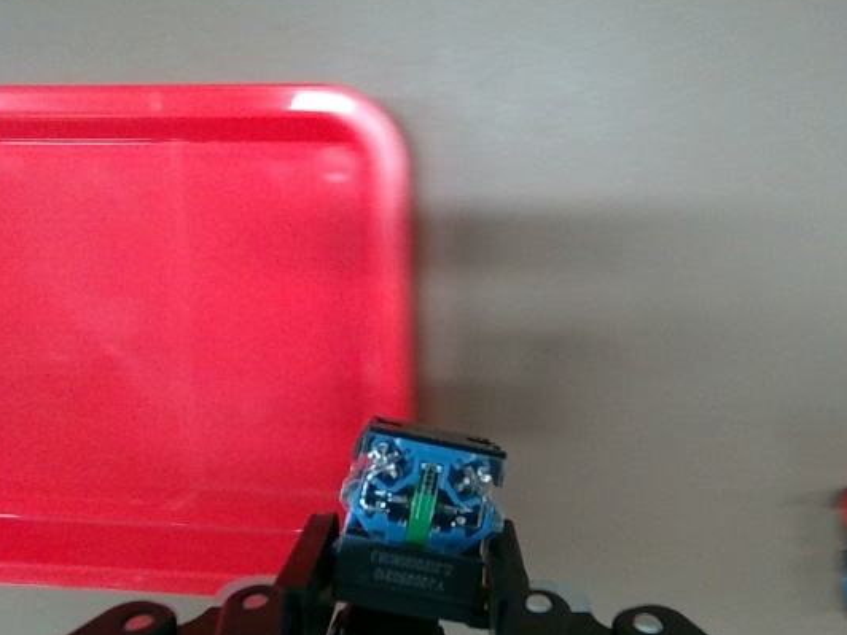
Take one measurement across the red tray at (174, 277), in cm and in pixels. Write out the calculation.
Real span: about 26.5 cm
Edges: (174, 86), (174, 591)
Apparent span = 591 - 86 = 505 px
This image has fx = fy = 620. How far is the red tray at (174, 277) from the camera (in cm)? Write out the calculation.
Depth = focal length * real span / apparent span = 620 * 26.5 / 505 = 32.5 cm
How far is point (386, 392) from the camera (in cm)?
31.8
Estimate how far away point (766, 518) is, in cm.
33.5
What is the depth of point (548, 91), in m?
0.288
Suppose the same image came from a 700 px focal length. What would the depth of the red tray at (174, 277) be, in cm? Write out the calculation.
Depth = focal length * real span / apparent span = 700 * 26.5 / 505 = 36.7 cm
